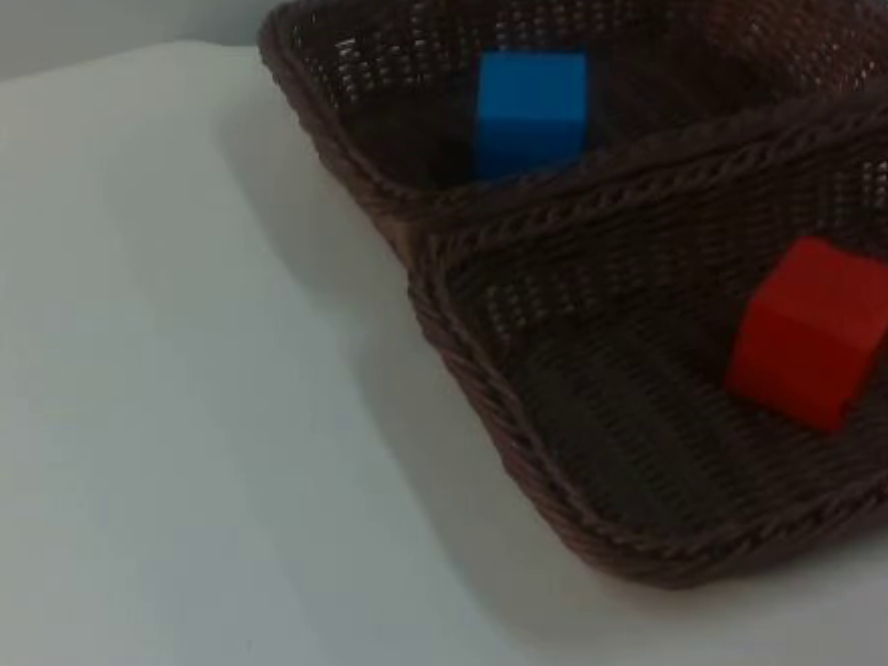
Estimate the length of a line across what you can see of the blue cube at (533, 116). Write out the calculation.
Physical size: about 5.1 cm
Opposite edges: (475, 116), (588, 116)
Apparent size = 588 - 475 = 113 px
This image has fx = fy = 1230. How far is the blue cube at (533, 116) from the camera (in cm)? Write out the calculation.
Distance = focal length * physical size / apparent size = 1230 * 5.1 / 113 = 55.5 cm
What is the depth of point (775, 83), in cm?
65.6
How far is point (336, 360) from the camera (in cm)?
56.9
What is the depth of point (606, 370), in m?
0.535
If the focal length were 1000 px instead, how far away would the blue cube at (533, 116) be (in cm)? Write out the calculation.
Distance = focal length * physical size / apparent size = 1000 * 5.1 / 113 = 45.1 cm
